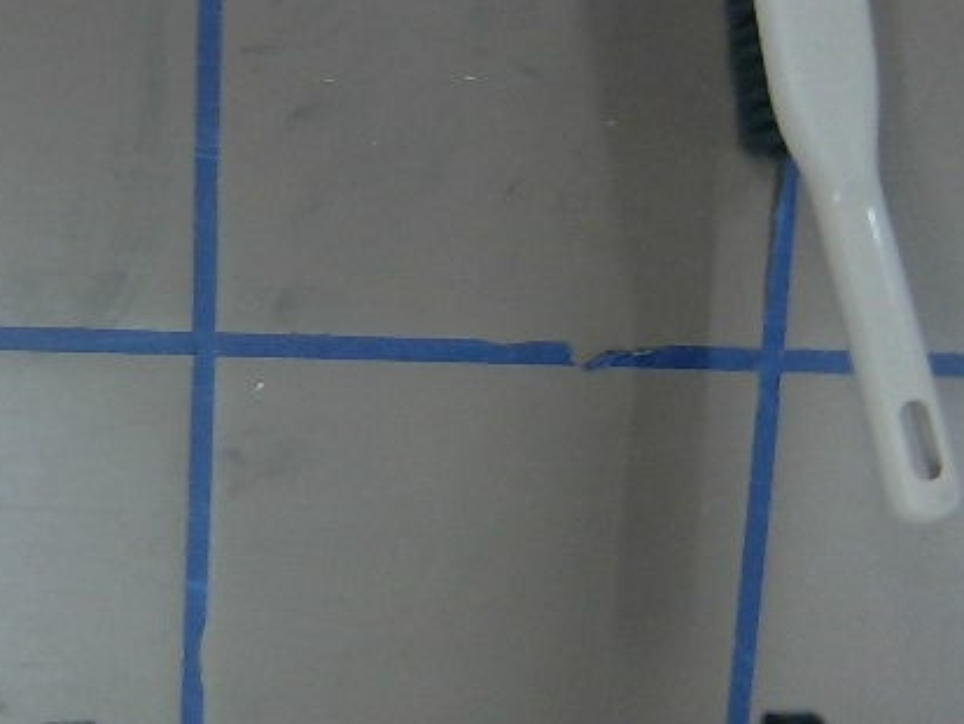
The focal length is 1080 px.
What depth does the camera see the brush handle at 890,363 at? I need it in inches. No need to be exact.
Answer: 15 in
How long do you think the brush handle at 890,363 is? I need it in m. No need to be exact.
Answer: 0.12 m
